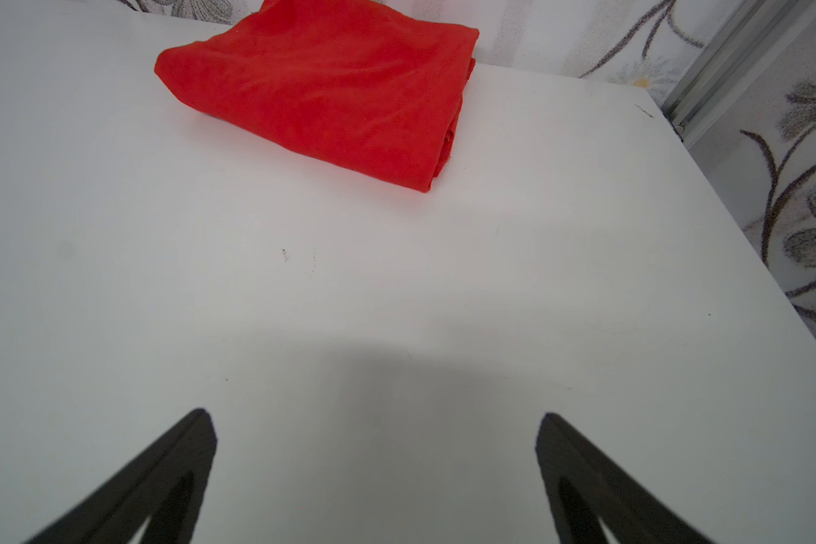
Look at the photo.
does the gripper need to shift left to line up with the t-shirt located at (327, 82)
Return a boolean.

true

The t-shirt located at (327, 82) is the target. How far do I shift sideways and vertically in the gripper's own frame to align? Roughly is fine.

left: 3 centimetres, then up: 8 centimetres

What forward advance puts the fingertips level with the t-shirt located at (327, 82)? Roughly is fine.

approximately 24 centimetres

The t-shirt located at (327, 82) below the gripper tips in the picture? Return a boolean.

false

